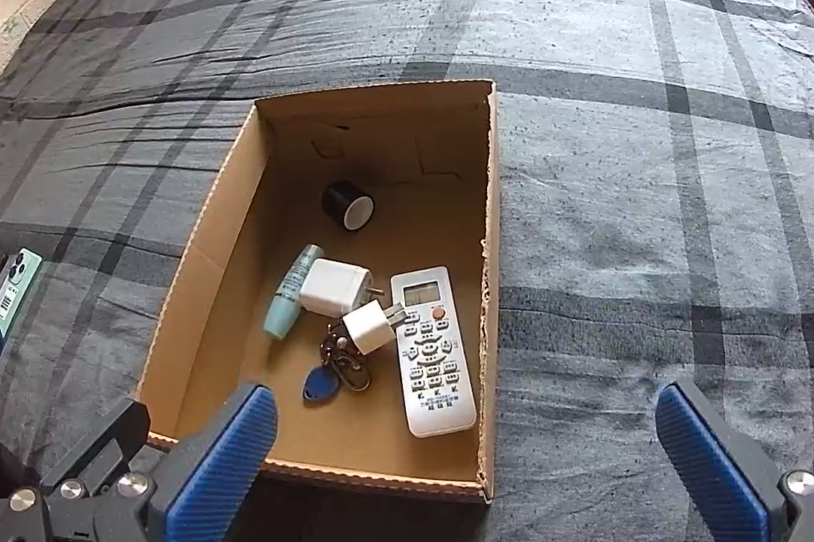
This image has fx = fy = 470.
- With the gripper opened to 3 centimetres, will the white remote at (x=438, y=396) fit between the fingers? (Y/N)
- N
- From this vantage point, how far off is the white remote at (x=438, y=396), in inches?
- About 12.0 inches
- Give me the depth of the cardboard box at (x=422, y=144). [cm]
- About 40.9 centimetres
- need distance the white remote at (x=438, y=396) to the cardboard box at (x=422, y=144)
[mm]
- About 222 millimetres
